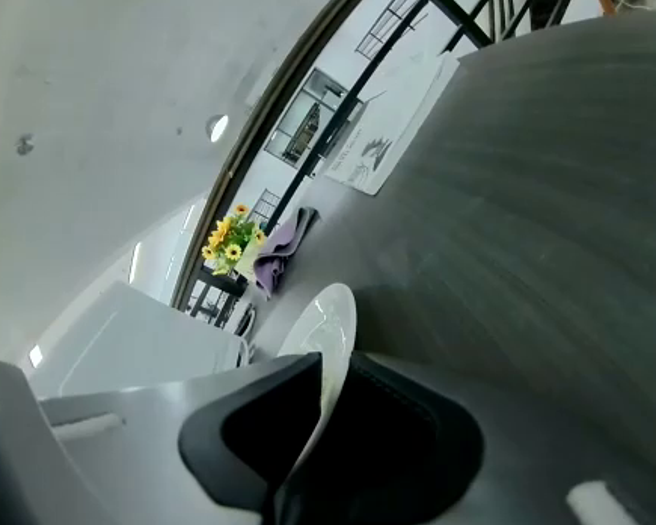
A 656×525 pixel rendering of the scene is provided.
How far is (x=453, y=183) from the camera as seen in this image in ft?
0.427

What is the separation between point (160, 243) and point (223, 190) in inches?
194.65

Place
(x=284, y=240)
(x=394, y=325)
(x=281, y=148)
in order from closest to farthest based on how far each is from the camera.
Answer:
1. (x=394, y=325)
2. (x=284, y=240)
3. (x=281, y=148)

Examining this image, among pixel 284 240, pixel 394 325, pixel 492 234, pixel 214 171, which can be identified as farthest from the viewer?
pixel 214 171

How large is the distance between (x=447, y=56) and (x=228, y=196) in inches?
28.55

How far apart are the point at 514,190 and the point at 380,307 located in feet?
0.334

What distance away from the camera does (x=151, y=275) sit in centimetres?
460.7

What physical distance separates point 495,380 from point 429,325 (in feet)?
0.138

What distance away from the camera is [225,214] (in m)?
0.759

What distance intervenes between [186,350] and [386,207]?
33.3 centimetres

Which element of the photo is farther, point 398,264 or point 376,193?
point 376,193

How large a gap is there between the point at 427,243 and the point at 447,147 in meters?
0.084

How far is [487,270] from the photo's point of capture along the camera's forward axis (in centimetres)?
8.9

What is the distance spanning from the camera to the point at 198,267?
83.6cm

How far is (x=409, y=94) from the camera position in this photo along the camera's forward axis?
0.734ft

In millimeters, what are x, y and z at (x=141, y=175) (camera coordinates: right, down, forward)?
(-3196, -1409, 3086)

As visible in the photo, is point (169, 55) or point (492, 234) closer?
point (492, 234)

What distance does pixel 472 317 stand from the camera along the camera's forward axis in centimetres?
8.7

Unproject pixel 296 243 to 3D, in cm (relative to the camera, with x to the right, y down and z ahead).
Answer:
(-5.8, -3.4, 41.1)

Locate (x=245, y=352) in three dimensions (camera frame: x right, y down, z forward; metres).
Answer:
(-0.137, 0.150, 0.359)

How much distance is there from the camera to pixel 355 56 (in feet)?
14.071

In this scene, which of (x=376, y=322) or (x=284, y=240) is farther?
(x=284, y=240)

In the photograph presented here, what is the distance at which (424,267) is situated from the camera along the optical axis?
126 millimetres
